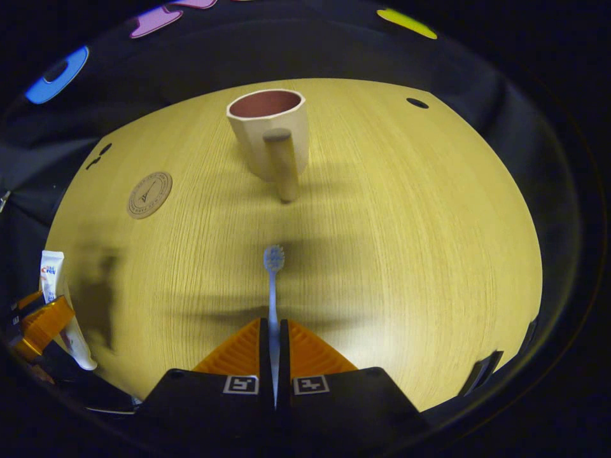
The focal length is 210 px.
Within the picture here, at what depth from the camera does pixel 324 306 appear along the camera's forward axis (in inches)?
6.89

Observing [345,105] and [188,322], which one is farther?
[345,105]

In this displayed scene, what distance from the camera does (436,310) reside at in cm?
16.6

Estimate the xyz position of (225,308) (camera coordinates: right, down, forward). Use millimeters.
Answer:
(-75, 89, 174)

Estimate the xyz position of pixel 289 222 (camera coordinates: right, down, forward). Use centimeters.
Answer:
(-1.7, -0.7, 21.3)

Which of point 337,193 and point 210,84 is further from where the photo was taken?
point 210,84

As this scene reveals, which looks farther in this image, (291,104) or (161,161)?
(161,161)

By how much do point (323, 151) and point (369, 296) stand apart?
205 millimetres

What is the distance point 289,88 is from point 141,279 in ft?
1.62

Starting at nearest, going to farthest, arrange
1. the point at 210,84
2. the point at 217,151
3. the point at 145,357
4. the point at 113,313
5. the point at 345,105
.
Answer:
the point at 145,357 < the point at 113,313 < the point at 217,151 < the point at 345,105 < the point at 210,84

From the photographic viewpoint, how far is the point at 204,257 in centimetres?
19.8

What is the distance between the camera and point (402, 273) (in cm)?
18.5

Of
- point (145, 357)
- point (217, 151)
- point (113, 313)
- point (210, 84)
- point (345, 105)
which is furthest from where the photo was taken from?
point (210, 84)

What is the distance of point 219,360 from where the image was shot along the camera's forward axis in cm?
7.5

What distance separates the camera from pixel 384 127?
281mm

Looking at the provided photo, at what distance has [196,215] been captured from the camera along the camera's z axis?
0.726ft

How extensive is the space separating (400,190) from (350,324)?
0.577 feet

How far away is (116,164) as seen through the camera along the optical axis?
0.29m

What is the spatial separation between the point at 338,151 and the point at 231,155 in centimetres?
15.0

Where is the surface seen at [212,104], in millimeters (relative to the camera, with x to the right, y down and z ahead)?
(-196, -331, 351)

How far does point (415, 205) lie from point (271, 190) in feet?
0.56

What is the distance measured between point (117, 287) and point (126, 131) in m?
0.53

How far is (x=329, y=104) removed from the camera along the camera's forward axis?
316mm
